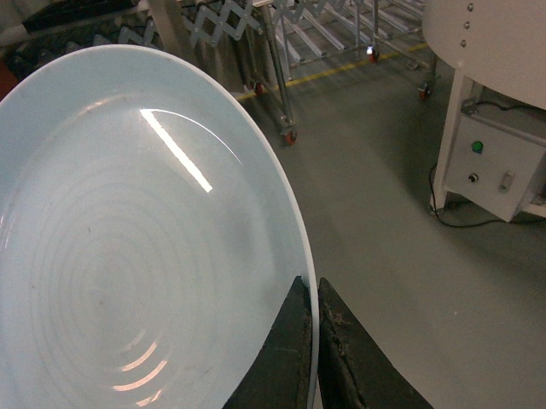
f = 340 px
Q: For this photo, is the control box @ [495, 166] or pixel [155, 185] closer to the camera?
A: pixel [155, 185]
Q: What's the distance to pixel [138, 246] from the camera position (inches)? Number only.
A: 5.3
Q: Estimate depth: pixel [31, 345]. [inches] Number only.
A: 5.5
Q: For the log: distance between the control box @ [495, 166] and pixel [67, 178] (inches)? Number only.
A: 47.5
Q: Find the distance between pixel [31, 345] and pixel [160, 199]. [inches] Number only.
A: 3.3
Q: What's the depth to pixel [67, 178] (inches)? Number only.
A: 5.7
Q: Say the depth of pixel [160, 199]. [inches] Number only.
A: 5.2
